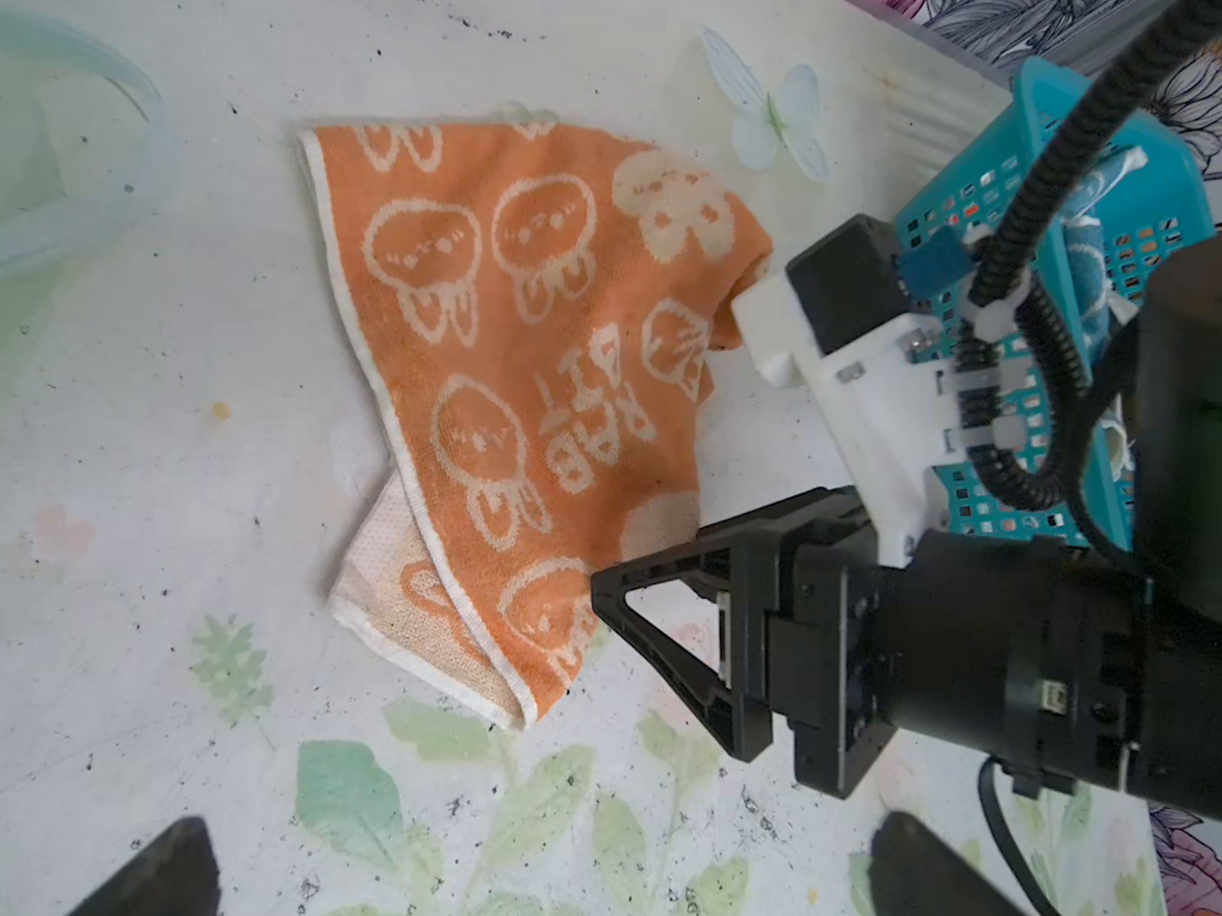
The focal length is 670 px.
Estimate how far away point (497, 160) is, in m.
0.30
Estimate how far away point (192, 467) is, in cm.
23.0
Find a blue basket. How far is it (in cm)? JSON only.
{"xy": [1156, 217], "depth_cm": 50.1}
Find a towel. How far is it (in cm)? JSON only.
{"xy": [542, 258], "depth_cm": 29.9}
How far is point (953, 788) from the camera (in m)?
0.41
